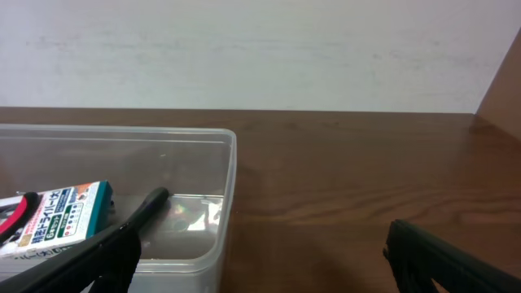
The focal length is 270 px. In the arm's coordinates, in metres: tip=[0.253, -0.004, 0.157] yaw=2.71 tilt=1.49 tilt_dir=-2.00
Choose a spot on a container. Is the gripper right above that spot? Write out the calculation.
Container: pixel (54, 157)
Going straight down, the gripper lands: below the image
Offset right in the image: about -0.256 m
Offset up in the image: about 0.211 m
Image right, in the arm's axes = (cos(yaw), sin(yaw)) = (cos(2.71), sin(2.71)) = (-0.908, 0.418)
Image up, in the arm's axes = (-sin(yaw), cos(yaw)) = (-0.418, -0.908)
Move = offset right * image right + offset up * image up = -0.256 * (-0.908, 0.418) + 0.211 * (-0.418, -0.908) = (0.144, -0.299) m
Goal = tip + move = (0.253, -0.004) + (0.144, -0.299) = (0.397, -0.303) m
Length of the move = sqrt(0.144^2 + (-0.299)^2) = 0.332 m
Lined up (within 0.02 m)? 0.332 >= 0.02, so no
